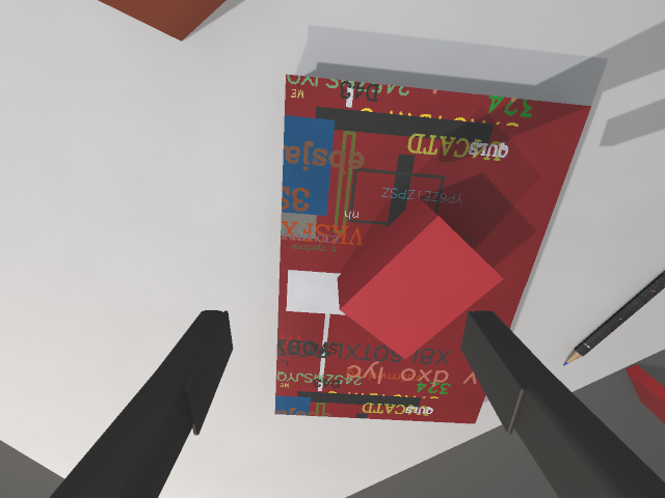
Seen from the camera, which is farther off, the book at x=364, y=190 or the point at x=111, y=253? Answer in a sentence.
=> In terms of distance to the camera, between the book at x=364, y=190 and the point at x=111, y=253 the larger belongs to the point at x=111, y=253.
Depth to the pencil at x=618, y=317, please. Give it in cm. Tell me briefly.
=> The pencil at x=618, y=317 appears at a camera distance of 24cm.
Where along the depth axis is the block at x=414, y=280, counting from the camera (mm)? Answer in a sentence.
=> In this image, the depth of the block at x=414, y=280 is roughly 169mm.
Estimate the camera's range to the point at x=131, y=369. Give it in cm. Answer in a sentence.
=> In this image, the depth of the point at x=131, y=369 is roughly 26cm.
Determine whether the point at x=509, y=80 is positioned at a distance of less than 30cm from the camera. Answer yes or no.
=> Yes.
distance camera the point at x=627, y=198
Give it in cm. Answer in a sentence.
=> The estimated depth of the point at x=627, y=198 from the camera is 21cm.
